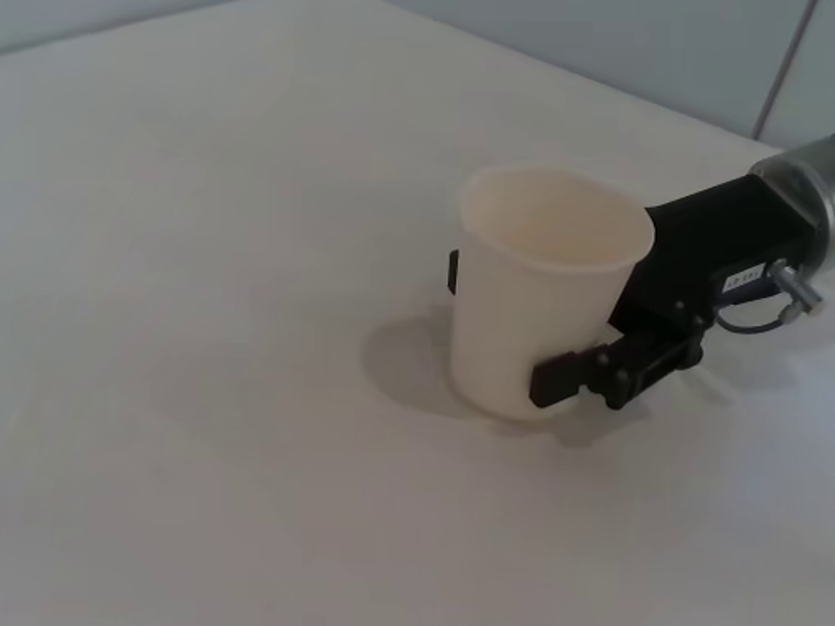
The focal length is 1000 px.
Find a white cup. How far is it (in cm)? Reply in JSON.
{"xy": [554, 247], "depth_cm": 40.9}
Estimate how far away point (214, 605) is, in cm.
28.8
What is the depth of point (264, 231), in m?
0.47
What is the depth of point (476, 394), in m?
0.40
